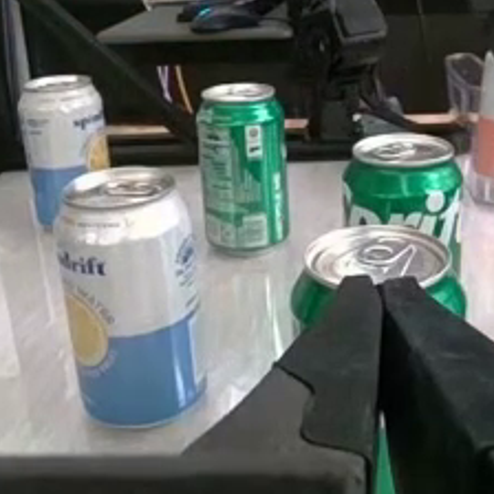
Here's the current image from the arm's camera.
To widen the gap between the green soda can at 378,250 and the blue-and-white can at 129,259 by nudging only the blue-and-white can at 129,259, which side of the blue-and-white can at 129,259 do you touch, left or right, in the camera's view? right
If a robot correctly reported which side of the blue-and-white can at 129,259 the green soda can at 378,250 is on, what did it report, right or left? right
